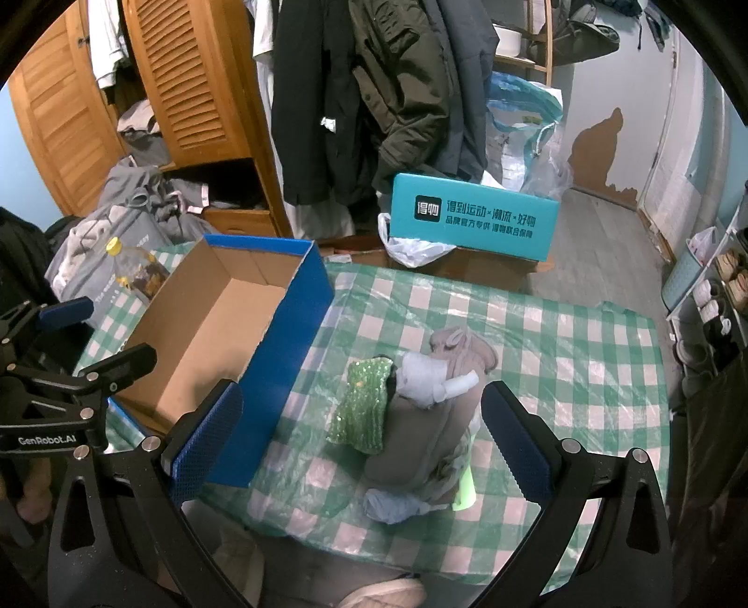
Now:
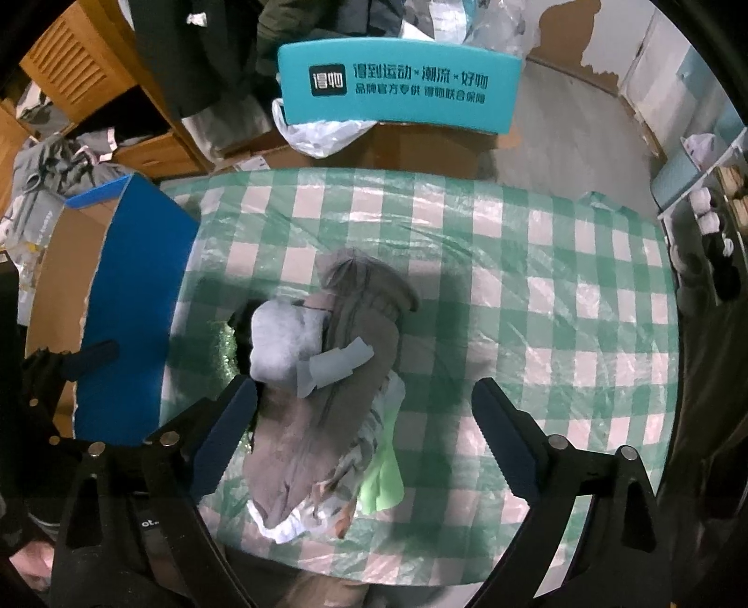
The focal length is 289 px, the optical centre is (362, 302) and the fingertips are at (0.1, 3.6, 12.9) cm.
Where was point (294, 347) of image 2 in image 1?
[432, 376]
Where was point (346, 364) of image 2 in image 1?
[465, 385]
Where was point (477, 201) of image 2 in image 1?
[526, 308]
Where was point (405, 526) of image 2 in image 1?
[476, 525]
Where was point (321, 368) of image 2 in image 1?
[451, 387]
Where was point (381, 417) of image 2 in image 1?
[470, 435]
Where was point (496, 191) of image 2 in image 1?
[538, 301]
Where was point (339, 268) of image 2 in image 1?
[455, 336]
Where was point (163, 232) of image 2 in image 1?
[319, 292]
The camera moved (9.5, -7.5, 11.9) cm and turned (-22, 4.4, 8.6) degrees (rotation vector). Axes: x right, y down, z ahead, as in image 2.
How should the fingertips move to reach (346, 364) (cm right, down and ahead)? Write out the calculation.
In image 1: (465, 385)
Lens distortion: too large to triangulate
Depth by eye ~ 16.6 cm
Right of the camera = (x - centre x) * depth / focal length = (346 - 362) * 16.6 / 289 = -0.9 cm
Down from the camera = (y - centre y) * depth / focal length = (364 - 302) * 16.6 / 289 = 3.6 cm
From the fingertips = (right, down, depth) - fingertips = (-0.9, 3.6, 16.6) - (0.1, 3.6, 12.9) = (-1.0, 0.0, 3.7) cm
Between the fingers? no
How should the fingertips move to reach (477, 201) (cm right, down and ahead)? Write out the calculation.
In image 1: (526, 308)
Lens distortion: too large to triangulate
Depth by eye ~ 25.5 cm
Right of the camera ~ 11.3 cm
Down from the camera ~ -9.9 cm
From the fingertips = (right, down, depth) - fingertips = (11.3, -9.9, 25.5) - (0.1, 3.6, 12.9) = (11.2, -13.5, 12.6) cm
Between the fingers? no
